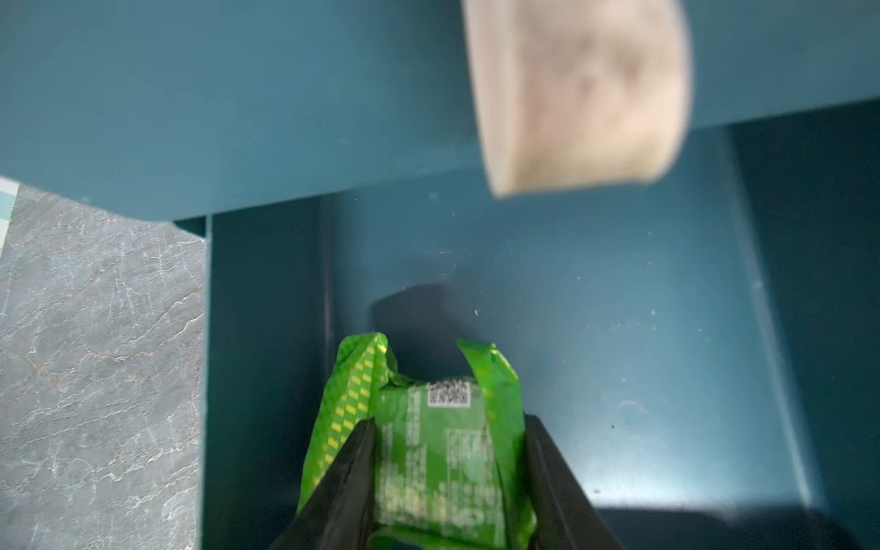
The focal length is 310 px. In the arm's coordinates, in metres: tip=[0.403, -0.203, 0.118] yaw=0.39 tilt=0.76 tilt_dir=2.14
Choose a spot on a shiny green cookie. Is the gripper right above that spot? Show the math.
Shiny green cookie: at (442, 457)
Where the gripper would land: (444, 440)
Gap right in the picture ≈ 0.002 m
Gap up in the picture ≈ 0.000 m
Picture right, in the arm's axes = (cos(yaw), sin(yaw)) = (cos(0.39), sin(0.39)) = (0.925, 0.380)
Picture up, in the arm's axes = (-sin(yaw), cos(yaw)) = (-0.380, 0.925)
Move = gap right × picture right + gap up × picture up = 0.002 × (0.925, 0.380) + 0.000 × (-0.380, 0.925) = (0.002, 0.001) m
Target = tip + move = (0.403, -0.203) + (0.002, 0.001) = (0.405, -0.202) m
Length of the move = √(0.002² + 0.001²) = 0.002 m
Lined up (within 0.02 m)? 0.002 < 0.02, so yes
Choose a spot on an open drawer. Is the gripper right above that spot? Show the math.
Open drawer: at (595, 333)
Where the gripper would land: (444, 440)
Gap right in the picture ≈ 0.056 m
Gap up in the picture ≈ 0.032 m
Picture right, in the arm's axes = (cos(yaw), sin(yaw)) = (cos(0.39), sin(0.39)) = (0.925, 0.380)
Picture up, in the arm's axes = (-sin(yaw), cos(yaw)) = (-0.380, 0.925)
Move = gap right × picture right + gap up × picture up = 0.056 × (0.925, 0.380) + 0.032 × (-0.380, 0.925) = (0.040, 0.051) m
Target = tip + move = (0.403, -0.203) + (0.040, 0.051) = (0.443, -0.152) m
Length of the move = √(0.040² + 0.051²) = 0.065 m
Lined up (within 0.02 m)? 0.065 ≥ 0.02, so no
